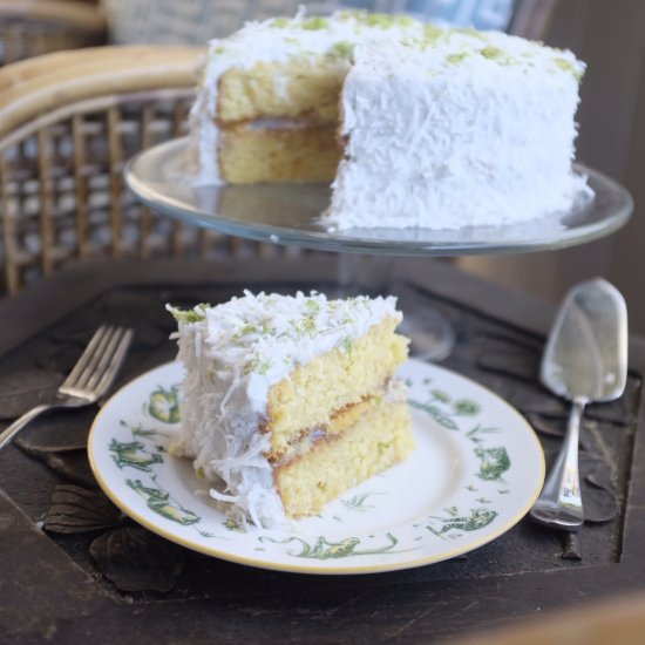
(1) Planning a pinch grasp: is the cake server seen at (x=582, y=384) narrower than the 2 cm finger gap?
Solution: Nope
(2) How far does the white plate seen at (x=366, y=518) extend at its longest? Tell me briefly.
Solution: Looks like 19.3 cm.
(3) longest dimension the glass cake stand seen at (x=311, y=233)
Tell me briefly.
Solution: I'd say 25.2 cm.
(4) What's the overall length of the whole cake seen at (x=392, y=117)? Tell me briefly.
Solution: I make the whole cake seen at (x=392, y=117) about 19.5 cm.
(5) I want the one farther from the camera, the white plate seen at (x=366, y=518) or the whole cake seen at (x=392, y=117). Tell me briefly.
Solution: The whole cake is the more distant one.
